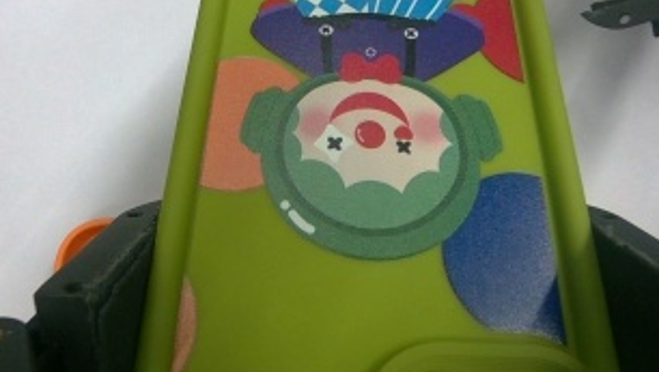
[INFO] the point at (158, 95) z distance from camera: 0.189m.
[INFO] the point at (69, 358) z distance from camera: 0.059m.
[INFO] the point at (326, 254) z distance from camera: 0.072m.
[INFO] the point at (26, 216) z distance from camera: 0.170m.
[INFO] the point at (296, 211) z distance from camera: 0.075m.
